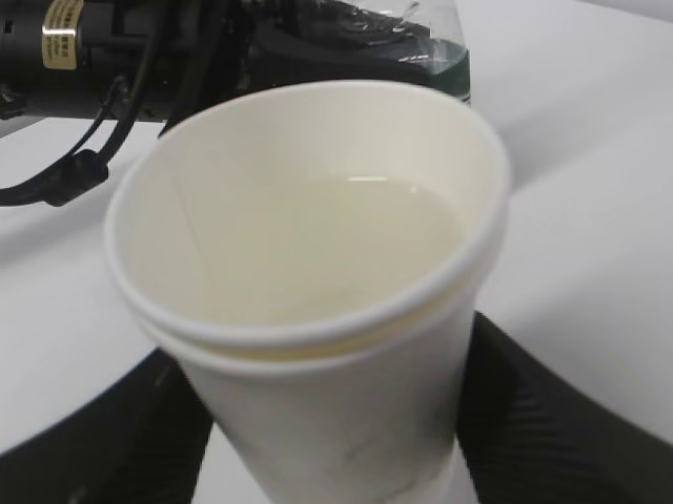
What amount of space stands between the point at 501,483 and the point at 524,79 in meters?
0.328

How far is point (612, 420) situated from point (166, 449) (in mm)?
69

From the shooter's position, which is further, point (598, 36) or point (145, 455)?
point (598, 36)

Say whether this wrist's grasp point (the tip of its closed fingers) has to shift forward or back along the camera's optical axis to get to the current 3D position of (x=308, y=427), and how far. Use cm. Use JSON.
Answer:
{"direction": "back", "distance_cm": 3.3}

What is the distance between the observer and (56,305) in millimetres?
322

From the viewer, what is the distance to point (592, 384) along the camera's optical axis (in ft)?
0.614

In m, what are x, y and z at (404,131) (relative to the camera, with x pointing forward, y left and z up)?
(0.120, -0.015, 0.024)

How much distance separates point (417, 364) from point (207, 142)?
0.070 m

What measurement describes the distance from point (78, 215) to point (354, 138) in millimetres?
349

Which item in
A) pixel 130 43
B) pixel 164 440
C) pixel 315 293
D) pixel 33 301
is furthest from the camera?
pixel 33 301

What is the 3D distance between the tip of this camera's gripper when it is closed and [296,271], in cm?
2.9

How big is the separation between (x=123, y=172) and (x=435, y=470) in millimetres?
398

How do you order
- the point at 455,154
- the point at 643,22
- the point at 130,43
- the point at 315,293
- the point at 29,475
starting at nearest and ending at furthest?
the point at 29,475 → the point at 455,154 → the point at 315,293 → the point at 130,43 → the point at 643,22

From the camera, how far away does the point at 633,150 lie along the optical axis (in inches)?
10.80

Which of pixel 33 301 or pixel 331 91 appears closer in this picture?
pixel 331 91

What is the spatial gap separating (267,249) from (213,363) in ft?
0.202

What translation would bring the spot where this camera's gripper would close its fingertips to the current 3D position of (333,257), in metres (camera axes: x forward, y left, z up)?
(0.021, 0.000, 0.019)

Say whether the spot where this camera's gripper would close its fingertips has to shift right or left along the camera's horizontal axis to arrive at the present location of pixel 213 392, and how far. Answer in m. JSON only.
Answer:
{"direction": "left", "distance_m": 0.020}

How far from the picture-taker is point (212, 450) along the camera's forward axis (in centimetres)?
20.9

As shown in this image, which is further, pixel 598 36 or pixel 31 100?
pixel 598 36

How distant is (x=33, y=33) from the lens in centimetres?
24.0

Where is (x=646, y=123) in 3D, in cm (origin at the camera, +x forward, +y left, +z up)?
(28.7, -17.0, 6.1)

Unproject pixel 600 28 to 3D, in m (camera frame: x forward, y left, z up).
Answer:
(0.384, -0.193, 0.151)

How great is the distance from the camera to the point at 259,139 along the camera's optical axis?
12.7 cm

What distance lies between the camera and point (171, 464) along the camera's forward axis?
0.087m

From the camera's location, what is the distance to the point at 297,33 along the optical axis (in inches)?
9.22

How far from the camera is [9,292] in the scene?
1.144ft
